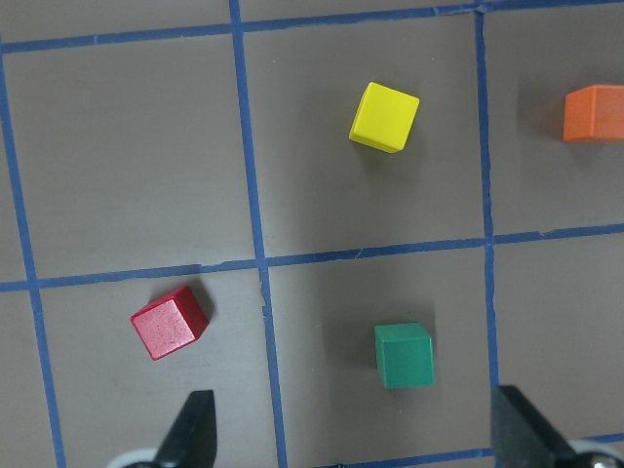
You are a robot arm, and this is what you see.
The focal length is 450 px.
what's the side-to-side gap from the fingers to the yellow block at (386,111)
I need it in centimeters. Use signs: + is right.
5.3
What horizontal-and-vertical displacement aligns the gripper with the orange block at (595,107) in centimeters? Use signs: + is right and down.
[24.9, -14.9]
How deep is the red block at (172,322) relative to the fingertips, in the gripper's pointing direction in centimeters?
26.4
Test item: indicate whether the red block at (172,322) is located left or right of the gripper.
left
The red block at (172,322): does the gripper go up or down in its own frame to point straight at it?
down
